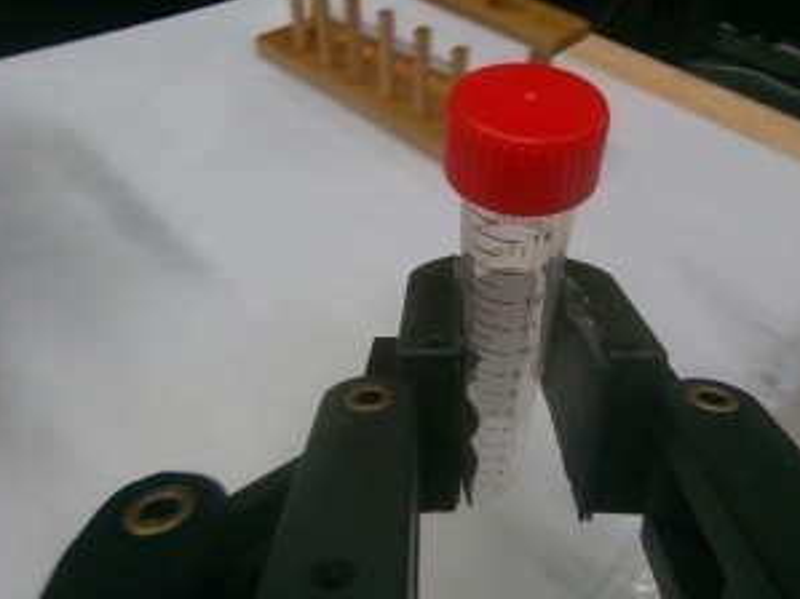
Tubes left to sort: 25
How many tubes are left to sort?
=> 25 tubes
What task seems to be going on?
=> The gripper seems to be picking up or moving a plastic tube.
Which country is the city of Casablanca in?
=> Morocco
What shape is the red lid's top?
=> The top of the red lid is round.
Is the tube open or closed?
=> The tube is closed.
